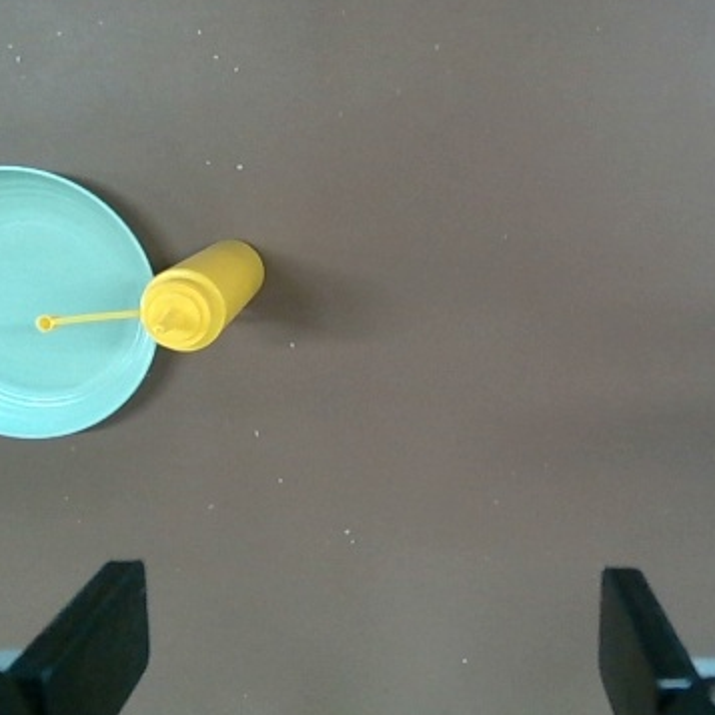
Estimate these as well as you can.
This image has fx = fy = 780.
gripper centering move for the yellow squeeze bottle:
5 inches left; 1 inch up
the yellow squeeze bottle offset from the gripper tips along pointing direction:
10 inches
